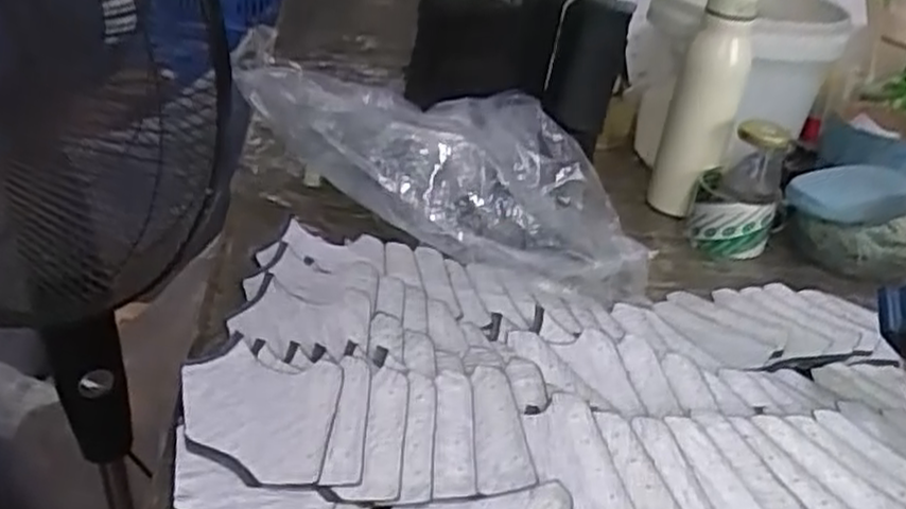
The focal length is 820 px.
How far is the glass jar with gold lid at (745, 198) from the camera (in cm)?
80.6
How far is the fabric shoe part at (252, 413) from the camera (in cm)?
52.5
